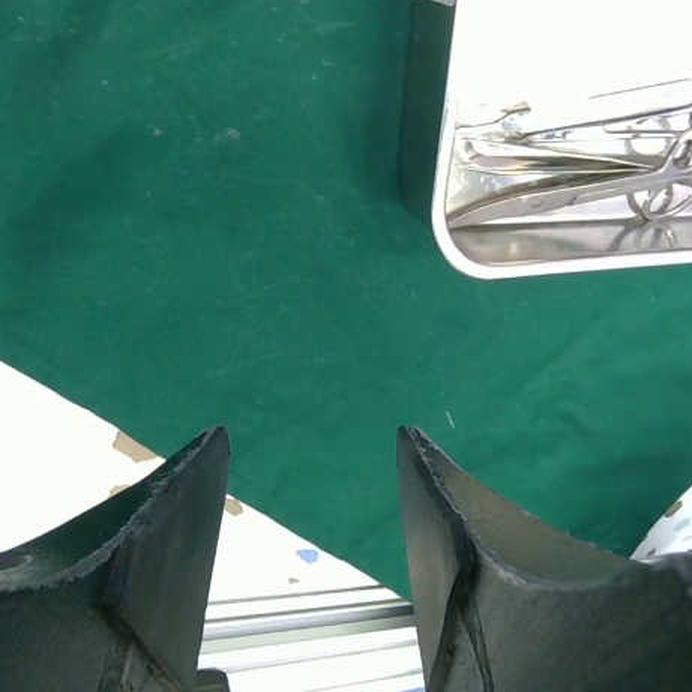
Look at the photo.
How far apart sideways are the gripper tips and the dark green cloth seen at (128, 173), and in what direction? Round it.
=> left 6 centimetres
The shiny steel tray seen at (497, 42) sideways from the fingers: how far? Round it.
=> right 7 centimetres
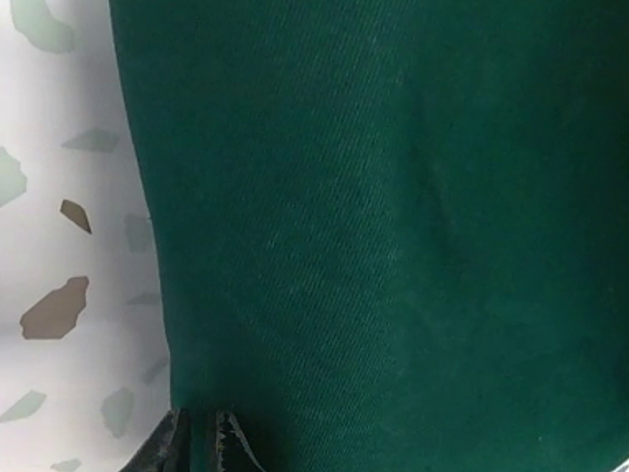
How far apart sideways are the gripper tips and the green cloth seen at (444, 142), and in what direction? Round it.
=> right 6 centimetres
